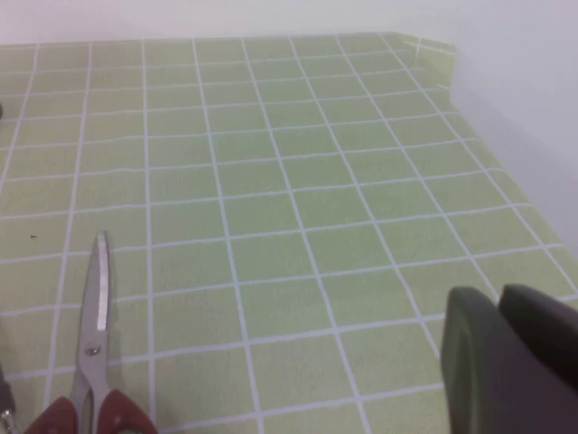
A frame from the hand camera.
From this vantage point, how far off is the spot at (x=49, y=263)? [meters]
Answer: 0.347 meters, roughly.
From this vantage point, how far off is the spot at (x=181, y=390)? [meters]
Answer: 0.284 meters, roughly.
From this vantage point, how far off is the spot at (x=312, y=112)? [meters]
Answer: 0.501 meters, roughly.
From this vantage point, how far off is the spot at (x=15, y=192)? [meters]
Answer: 0.399 meters, roughly.
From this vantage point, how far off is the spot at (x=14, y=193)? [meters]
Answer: 0.398 meters, roughly.
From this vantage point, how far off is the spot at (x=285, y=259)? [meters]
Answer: 0.358 meters, roughly.
